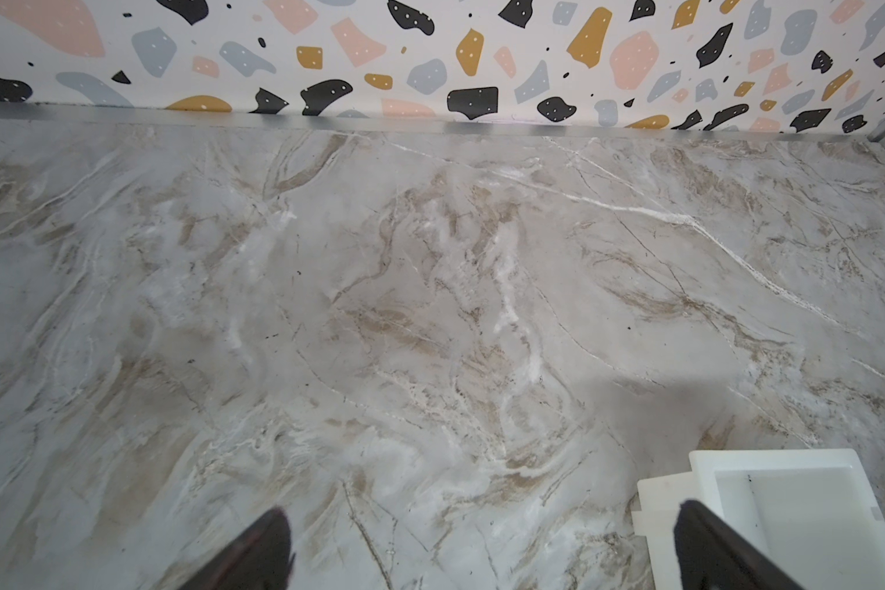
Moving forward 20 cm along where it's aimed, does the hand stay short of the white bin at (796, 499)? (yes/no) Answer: no
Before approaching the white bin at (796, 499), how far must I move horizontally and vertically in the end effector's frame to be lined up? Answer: 21.7 cm to the right and 14.9 cm down
